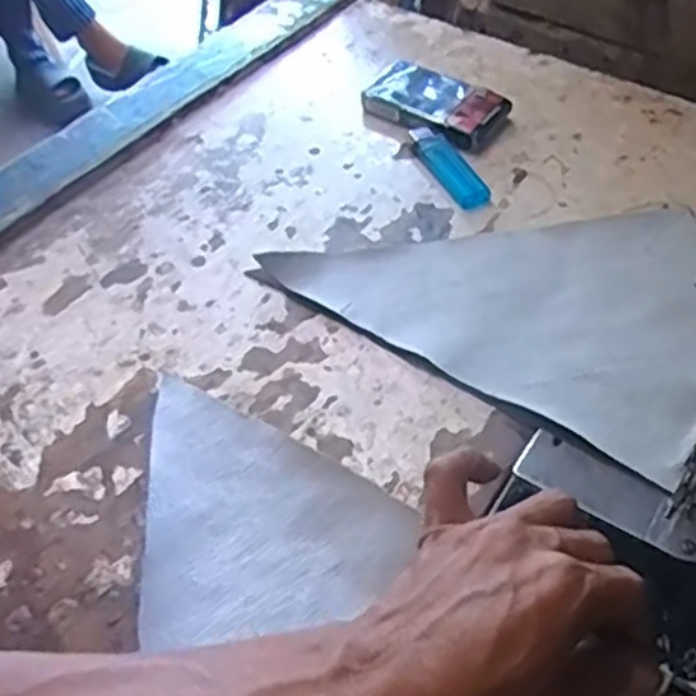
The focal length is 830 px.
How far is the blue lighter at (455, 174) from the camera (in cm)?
57.9
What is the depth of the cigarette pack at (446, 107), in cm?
62.0
